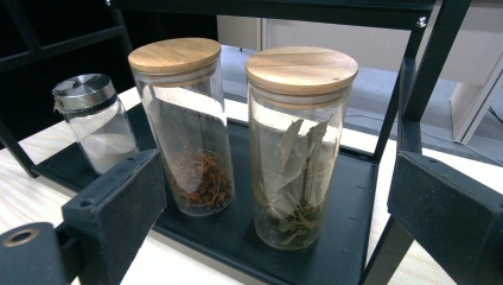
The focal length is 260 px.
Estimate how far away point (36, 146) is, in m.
0.375
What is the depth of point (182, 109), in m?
0.190
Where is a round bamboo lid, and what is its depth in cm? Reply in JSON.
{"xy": [177, 56], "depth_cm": 17.8}
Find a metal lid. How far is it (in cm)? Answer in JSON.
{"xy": [86, 90], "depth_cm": 25.4}
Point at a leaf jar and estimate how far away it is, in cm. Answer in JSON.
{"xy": [300, 76], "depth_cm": 13.9}
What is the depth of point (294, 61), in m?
0.159
